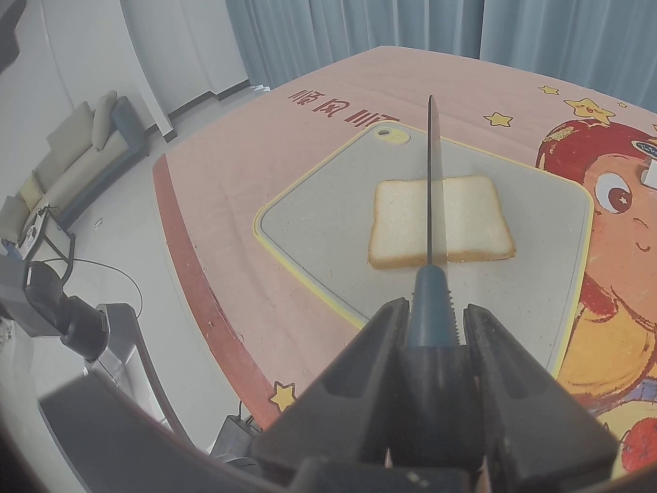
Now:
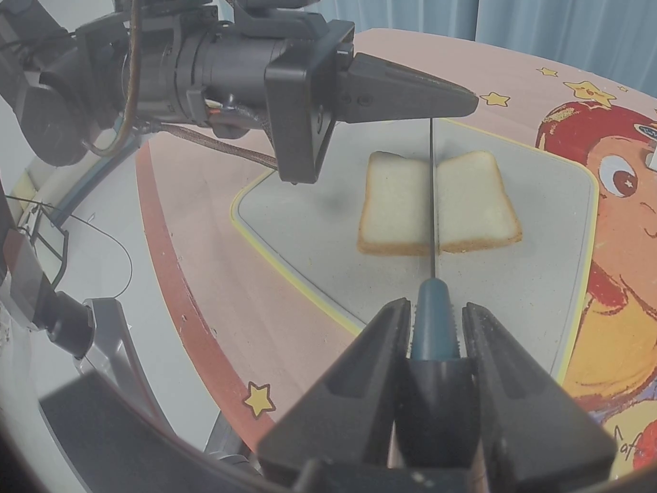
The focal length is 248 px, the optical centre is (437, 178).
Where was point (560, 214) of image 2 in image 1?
[556, 230]
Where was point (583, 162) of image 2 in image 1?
[579, 181]
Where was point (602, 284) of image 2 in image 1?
[593, 295]
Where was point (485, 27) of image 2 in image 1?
[489, 44]
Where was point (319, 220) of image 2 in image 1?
[338, 236]
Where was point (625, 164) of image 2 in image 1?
[620, 181]
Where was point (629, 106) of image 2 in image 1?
[628, 123]
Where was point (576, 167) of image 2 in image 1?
[573, 186]
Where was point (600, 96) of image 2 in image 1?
[599, 114]
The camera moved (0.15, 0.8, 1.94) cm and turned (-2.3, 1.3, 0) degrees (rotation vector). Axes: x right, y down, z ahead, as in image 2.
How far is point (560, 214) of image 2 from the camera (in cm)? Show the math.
Match in image 1: (556, 230)
Lens distortion: too large to triangulate
Depth by eye ≈ 17.0 cm
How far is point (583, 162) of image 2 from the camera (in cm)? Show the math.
Match in image 1: (579, 181)
Lens distortion: too large to triangulate
Depth by eye ≈ 21.7 cm
